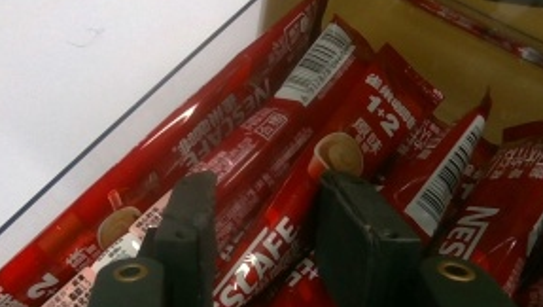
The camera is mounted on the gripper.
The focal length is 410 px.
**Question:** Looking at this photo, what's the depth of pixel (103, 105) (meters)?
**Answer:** 0.196 meters

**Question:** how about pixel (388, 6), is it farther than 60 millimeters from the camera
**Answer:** Yes

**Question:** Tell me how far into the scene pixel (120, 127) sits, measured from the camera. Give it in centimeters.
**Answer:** 18.9 centimeters

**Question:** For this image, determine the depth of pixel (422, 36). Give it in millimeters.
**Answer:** 129 millimeters

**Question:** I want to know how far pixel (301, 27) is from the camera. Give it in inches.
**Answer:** 5.3 inches

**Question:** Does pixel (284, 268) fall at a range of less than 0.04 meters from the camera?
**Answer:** No

